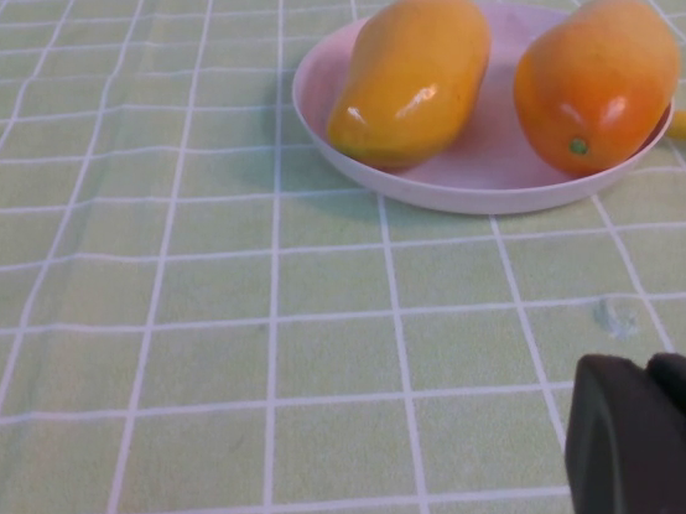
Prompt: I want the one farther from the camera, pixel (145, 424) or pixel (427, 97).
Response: Pixel (427, 97) is further.

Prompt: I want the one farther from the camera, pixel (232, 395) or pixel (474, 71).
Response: Pixel (474, 71) is further.

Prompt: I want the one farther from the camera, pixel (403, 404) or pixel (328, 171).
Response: Pixel (328, 171) is further.

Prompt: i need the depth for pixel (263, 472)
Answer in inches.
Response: About 9.6 in.

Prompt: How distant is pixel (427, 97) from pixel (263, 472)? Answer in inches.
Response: Just about 6.9 in.

